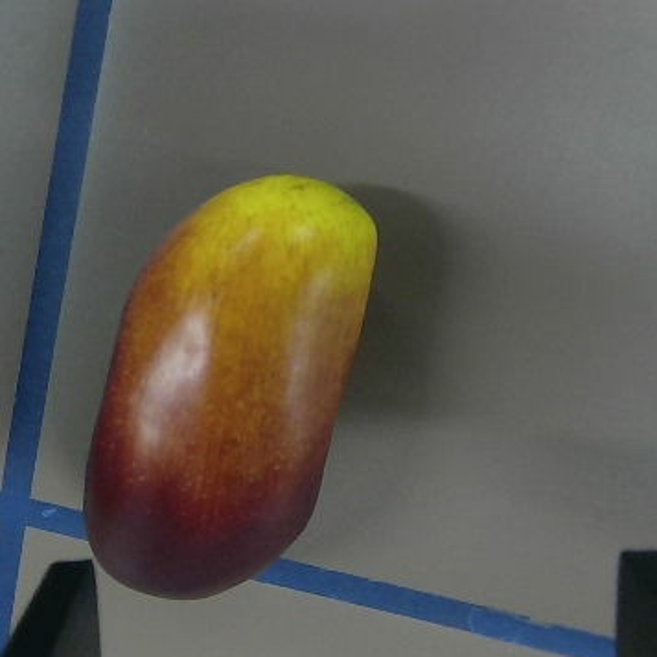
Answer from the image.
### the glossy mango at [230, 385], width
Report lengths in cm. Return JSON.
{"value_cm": 5.8}

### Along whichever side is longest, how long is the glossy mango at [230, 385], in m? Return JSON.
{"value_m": 0.112}

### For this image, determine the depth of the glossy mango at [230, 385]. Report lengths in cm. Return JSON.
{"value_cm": 20.1}

